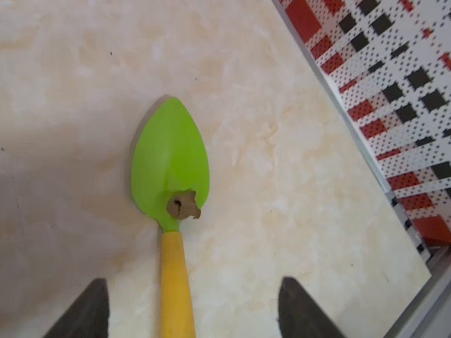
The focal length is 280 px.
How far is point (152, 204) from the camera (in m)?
0.23
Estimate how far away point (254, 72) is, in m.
0.34
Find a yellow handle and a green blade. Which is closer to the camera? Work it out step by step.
Yellow handle: pixel (178, 332), depth ≈ 18.4 cm
Green blade: pixel (169, 156), depth ≈ 25.1 cm
Compare the depths: 18.4 < 25.1
Answer: yellow handle
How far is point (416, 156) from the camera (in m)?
0.37
